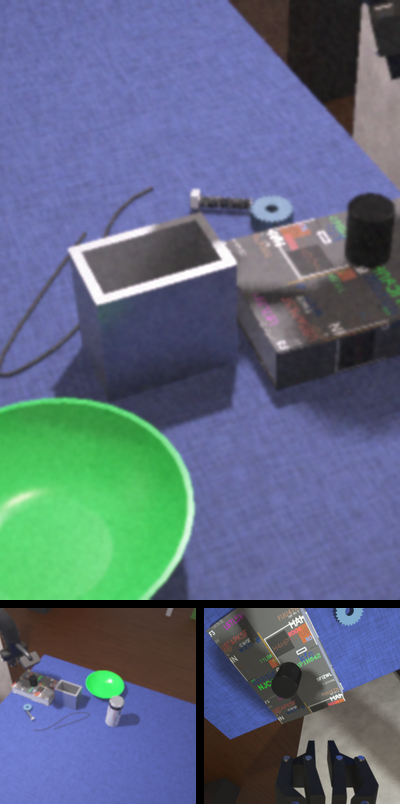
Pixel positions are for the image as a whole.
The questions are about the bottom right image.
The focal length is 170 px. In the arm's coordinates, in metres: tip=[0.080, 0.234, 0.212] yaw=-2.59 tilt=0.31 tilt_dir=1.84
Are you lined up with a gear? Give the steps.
Gear: pixel (348, 617)
Going straight down, the gripper lands at: (323, 683)
Gap right in the picture ≈ 0.028 m
Gap up in the picture ≈ 0.083 m
Picture right, in the arm's axes = (cos(yaw), sin(yaw)) = (cos(-2.59), sin(-2.59)) = (-0.852, -0.524)
Picture up, in the arm's axes = (-sin(yaw), cos(yaw)) = (0.524, -0.852)
Move = gap right · picture right + gap up · picture up = 0.028 · (-0.852, -0.524) + 0.083 · (0.524, -0.852) = (0.020, -0.085) m
Target = tip + move = (0.080, 0.234) + (0.020, -0.085) = (0.100, 0.149) m
Distance to move = √(0.020² + (-0.085)²) = 0.087 m
Lined up (within 0.02 m)? 0.087 ≥ 0.02, so no
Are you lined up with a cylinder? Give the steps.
Cylinder: pixel (286, 680)
Going straight down, the gripper lands at: (323, 683)
Gap right in the picture ≈ -0.043 m
Gap up in the picture ≈ 0.025 m
Picture right, in the arm's axes = (cos(yaw), sin(yaw)) = (cos(-2.59), sin(-2.59)) = (-0.852, -0.524)
Picture up, in the arm's axes = (-sin(yaw), cos(yaw)) = (0.524, -0.852)
Move = gap right · picture right + gap up · picture up = -0.043 · (-0.852, -0.524) + 0.025 · (0.524, -0.852) = (0.050, 0.001) m
Target = tip + move = (0.080, 0.234) + (0.050, 0.001) = (0.130, 0.235) m
Distance to move = √(0.050² + 0.001²) = 0.050 m
Lined up (within 0.02 m)? 0.050 ≥ 0.02, so no
